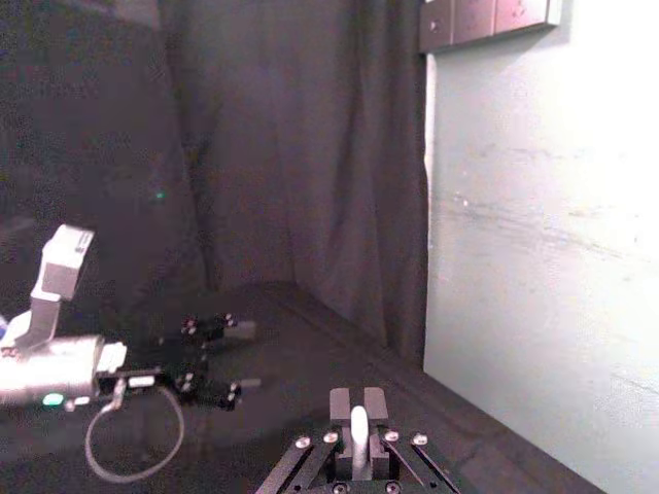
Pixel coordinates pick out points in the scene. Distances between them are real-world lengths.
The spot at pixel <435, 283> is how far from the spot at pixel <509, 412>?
30.9 cm.
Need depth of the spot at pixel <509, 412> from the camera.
83.6 cm.
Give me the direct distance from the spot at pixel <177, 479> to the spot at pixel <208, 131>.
60.4 cm.
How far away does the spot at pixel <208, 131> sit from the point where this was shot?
78.8 cm.
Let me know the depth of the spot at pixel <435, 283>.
95.2 cm.
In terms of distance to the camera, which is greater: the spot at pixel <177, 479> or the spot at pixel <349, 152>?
The spot at pixel <349, 152>.
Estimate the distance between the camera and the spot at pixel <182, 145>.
77.7 cm.
